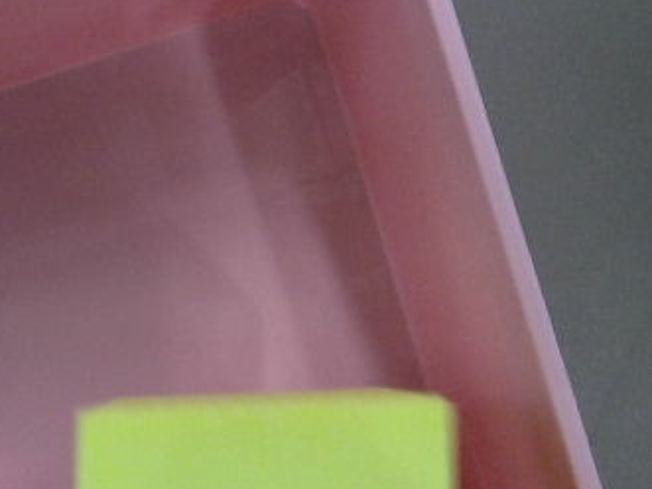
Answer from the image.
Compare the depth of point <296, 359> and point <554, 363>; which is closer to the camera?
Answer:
point <554, 363>
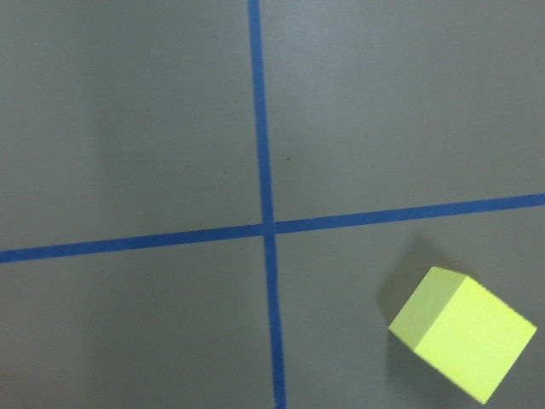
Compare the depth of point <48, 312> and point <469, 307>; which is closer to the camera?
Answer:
point <469, 307>
